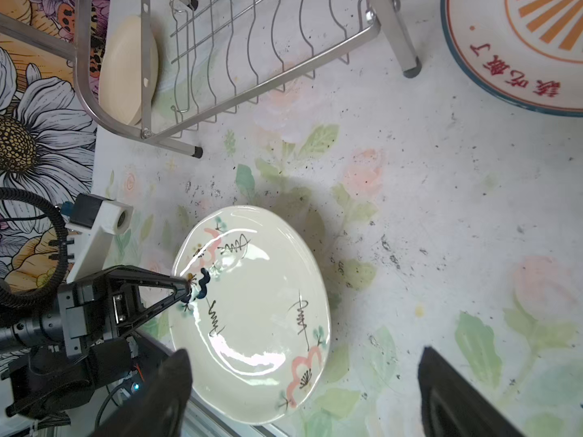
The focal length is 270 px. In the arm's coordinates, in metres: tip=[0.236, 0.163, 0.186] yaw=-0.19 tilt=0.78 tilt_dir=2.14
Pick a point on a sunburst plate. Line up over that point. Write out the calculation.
Sunburst plate: pixel (578, 35)
Where the gripper would land: (413, 280)
Gap right in the picture ≈ 0.114 m
Gap up in the picture ≈ 0.166 m
Picture right, in the arm's axes = (cos(yaw), sin(yaw)) = (cos(-0.19), sin(-0.19)) = (0.982, -0.189)
Picture up, in the arm's axes = (-sin(yaw), cos(yaw)) = (0.189, 0.982)
Move = gap right · picture right + gap up · picture up = 0.114 · (0.982, -0.189) + 0.166 · (0.189, 0.982) = (0.143, 0.141) m
Goal = tip + move = (0.236, 0.163) + (0.143, 0.141) = (0.379, 0.304) m
Length of the move = √(0.143² + 0.141²) = 0.201 m
Lined up already (within 0.02 m)? 0.201 ≥ 0.02, so no
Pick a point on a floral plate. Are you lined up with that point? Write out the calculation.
Floral plate: pixel (259, 321)
Where the gripper would land: (413, 280)
Gap right in the picture ≈ -0.174 m
Gap up in the picture ≈ -0.060 m
Picture right, in the arm's axes = (cos(yaw), sin(yaw)) = (cos(-0.19), sin(-0.19)) = (0.982, -0.189)
Picture up, in the arm's axes = (-sin(yaw), cos(yaw)) = (0.189, 0.982)
Move = gap right · picture right + gap up · picture up = -0.174 · (0.982, -0.189) + (-0.060) · (0.189, 0.982) = (-0.182, -0.026) m
Goal = tip + move = (0.236, 0.163) + (-0.182, -0.026) = (0.054, 0.137) m
Length of the move = √((-0.182)² + (-0.026)²) = 0.184 m
Lined up (within 0.02 m)? 0.184 ≥ 0.02, so no
